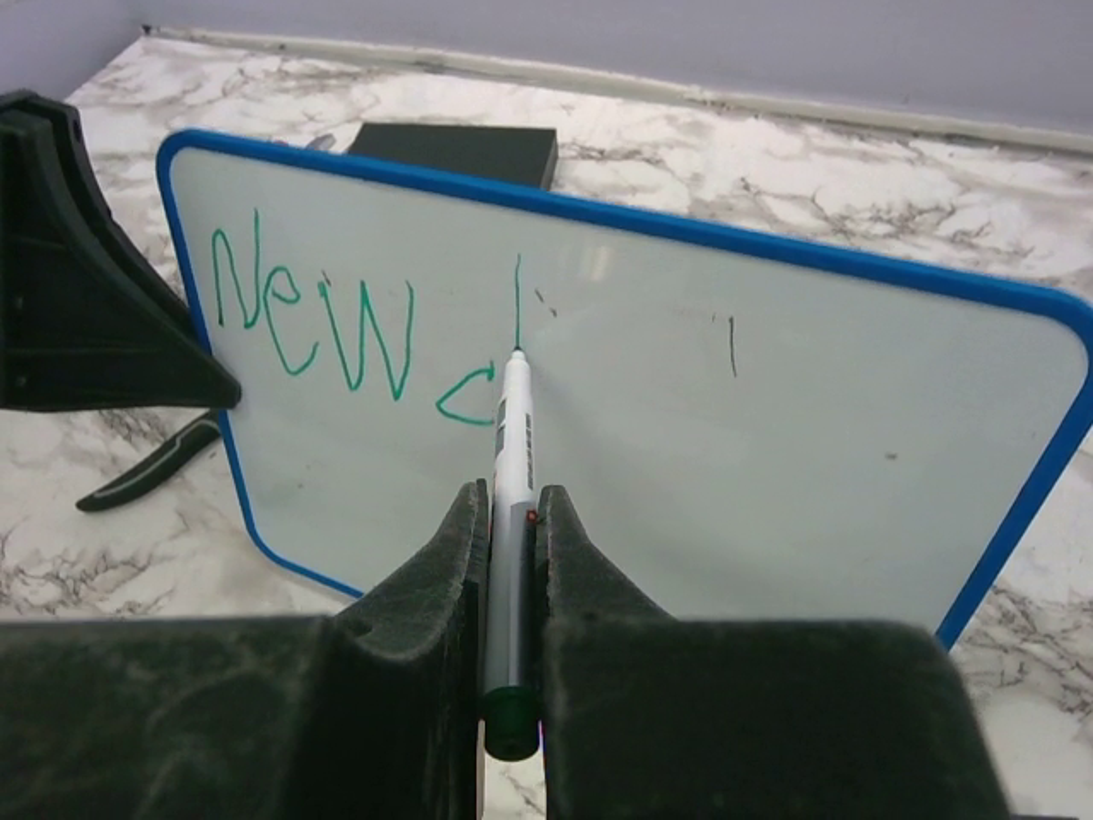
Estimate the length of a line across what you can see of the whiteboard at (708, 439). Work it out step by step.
True span ≈ 29.5 cm
Endpoints: (208, 348), (1042, 500)
Apparent span = √((1042 - 208)² + (500 - 348)²) = 848 px
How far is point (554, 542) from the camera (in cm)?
10.8
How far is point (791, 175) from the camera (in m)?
0.496
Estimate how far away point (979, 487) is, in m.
0.187
